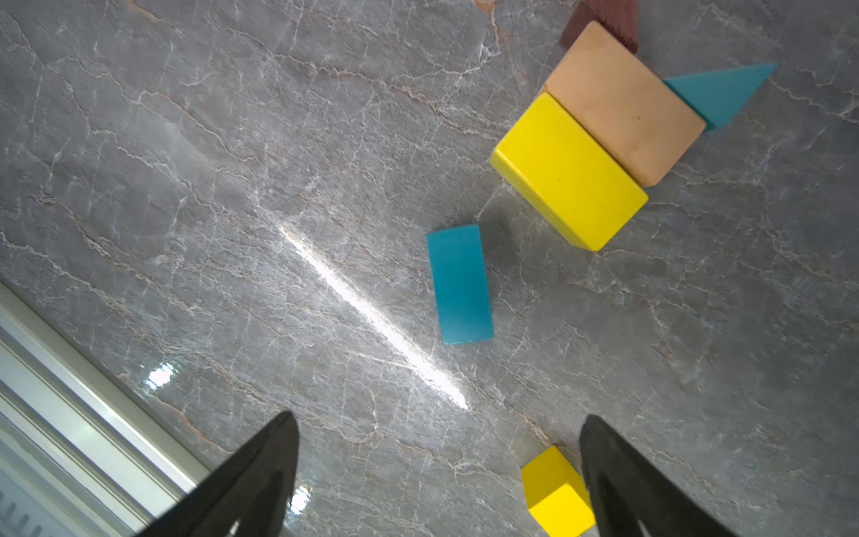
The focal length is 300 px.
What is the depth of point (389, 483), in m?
0.184
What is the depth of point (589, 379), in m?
0.167
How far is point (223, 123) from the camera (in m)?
0.164
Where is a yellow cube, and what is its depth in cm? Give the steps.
Pixel: (550, 159)
Endpoints: (515, 124), (619, 229)
Apparent span = sqrt((619 - 515)^2 + (229 - 124)^2) = 148 px
True span: about 5.9 cm
Depth = focal length * true span / apparent span = 300 * 5.9 / 148 = 12.0 cm
